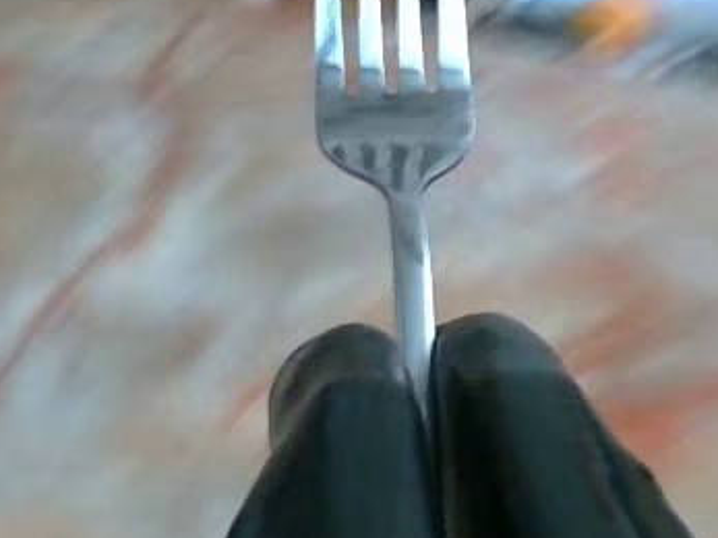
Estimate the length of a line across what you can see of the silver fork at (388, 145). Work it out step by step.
Real span ≈ 2.1 cm
Edges: (321, 147), (470, 143)
Span in the image = sqrt((470 - 321)^2 + (147 - 143)^2) = 149 px
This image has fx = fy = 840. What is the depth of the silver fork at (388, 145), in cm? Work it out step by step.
Depth = focal length * real span / span in the image = 840 * 2.1 / 149 = 11.8 cm
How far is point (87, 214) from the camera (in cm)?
42.9
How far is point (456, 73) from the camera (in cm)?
12.1
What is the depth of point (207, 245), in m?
0.407
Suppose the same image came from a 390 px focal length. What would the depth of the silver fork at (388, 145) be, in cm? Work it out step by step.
Depth = focal length * real span / span in the image = 390 * 2.1 / 149 = 5.5 cm
